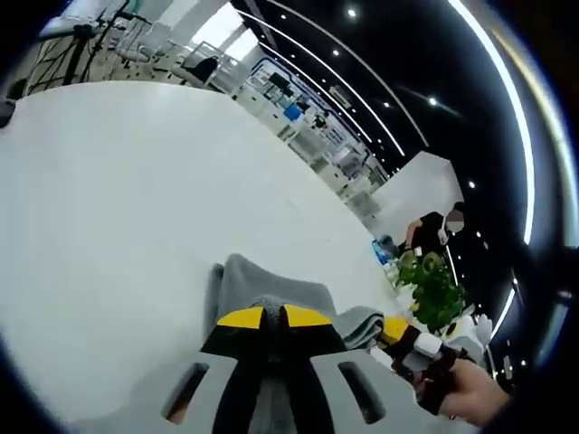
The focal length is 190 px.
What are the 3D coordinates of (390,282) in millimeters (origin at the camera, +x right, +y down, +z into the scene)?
(444, 258, 669)

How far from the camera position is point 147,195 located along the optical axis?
0.163 m

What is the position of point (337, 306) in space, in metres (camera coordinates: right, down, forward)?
(0.091, 0.141, 0.283)

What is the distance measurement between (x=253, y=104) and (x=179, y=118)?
97.17 inches

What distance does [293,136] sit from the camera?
8.419ft

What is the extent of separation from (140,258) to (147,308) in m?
0.043

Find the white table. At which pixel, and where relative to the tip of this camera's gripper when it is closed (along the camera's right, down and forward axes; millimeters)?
(118, 199), offset (-152, -70, 6)

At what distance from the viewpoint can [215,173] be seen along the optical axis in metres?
0.287

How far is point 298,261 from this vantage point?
0.292 m

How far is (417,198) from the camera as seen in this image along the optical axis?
2776 millimetres

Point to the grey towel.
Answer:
(262, 285)

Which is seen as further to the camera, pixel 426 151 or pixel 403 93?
pixel 426 151

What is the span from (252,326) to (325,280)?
0.253 m

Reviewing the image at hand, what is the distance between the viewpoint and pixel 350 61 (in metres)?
3.075

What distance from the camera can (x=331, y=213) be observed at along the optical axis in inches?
24.84

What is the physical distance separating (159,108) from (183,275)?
34.9 centimetres

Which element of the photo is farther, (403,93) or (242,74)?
(403,93)

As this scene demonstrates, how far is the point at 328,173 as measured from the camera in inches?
107.14

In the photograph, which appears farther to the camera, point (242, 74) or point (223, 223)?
point (242, 74)
